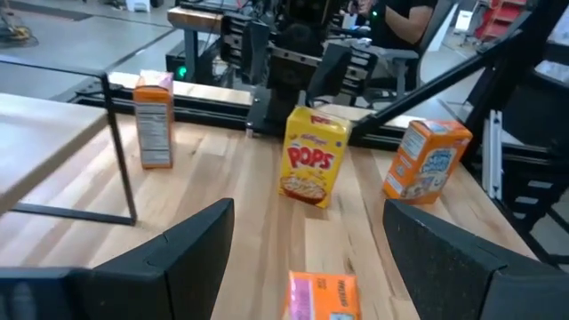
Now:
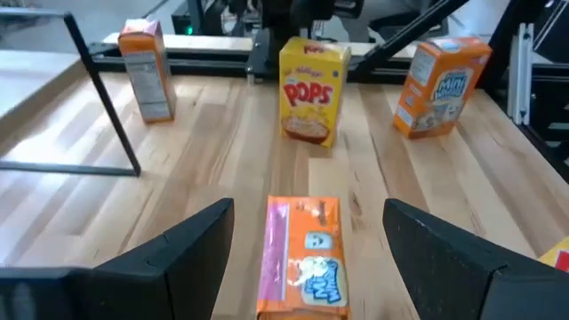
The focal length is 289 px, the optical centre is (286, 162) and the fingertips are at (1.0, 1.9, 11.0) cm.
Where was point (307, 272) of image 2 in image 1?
out of view
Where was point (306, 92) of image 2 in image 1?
[308, 156]
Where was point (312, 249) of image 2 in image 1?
out of view
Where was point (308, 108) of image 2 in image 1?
[309, 171]
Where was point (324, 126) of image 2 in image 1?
[322, 189]
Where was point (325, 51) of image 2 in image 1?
[331, 122]
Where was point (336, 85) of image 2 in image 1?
[337, 154]
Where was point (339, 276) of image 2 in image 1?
out of view
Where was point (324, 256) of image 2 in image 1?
out of view
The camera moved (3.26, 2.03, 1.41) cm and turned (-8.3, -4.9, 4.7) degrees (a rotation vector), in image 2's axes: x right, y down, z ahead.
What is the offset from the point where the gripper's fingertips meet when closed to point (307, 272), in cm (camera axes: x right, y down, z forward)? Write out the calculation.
Match in image 1: out of view, so can't triangulate
Depth by eye ≈ 13.4 cm
Right of the camera = (x − centre x) × depth / focal length = (307 − 286) × 13.4 / 289 = 1.0 cm
Down from the camera = (y − centre y) × depth / focal length = (272 − 162) × 13.4 / 289 = 5.1 cm
From the fingertips = (right, down, depth) − fingertips = (1.0, 5.1, 13.4) − (1.0, 1.9, 11.0) = (0.0, 3.2, 2.4) cm
Between the fingers? no
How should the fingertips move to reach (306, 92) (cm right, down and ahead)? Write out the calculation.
Match in image 1: (308, 156)
Lens distortion: small
With the camera's turn undone = (308, 156) rotated by (8.3, 4.9, -4.7) degrees = (331, 111)
Shift in x = 331 − 306 = 25 px
Pixels from centre = 331 − 286 = 45 px
Depth = (focal length × move right − pixels from centre × move ahead) / shift = (289 × 3.26 − 45 × 1.41) / 25 = (942.14 − 63.45) / 25 = 878.69 / 25 = 35.1 cm
Right of the camera = (x − centre x) × depth / focal length = (306 − 286) × 35.1 / 289 = 2.4 cm
Down from the camera = (y − centre y) × depth / focal length = (92 − 162) × 35.1 / 289 = -8.5 cm
From the fingertips = (right, down, depth) − fingertips = (2.4, -8.5, 35.1) − (1.0, 1.9, 11.0) = (1.4, -10.4, 24.1) cm
Between the fingers? no
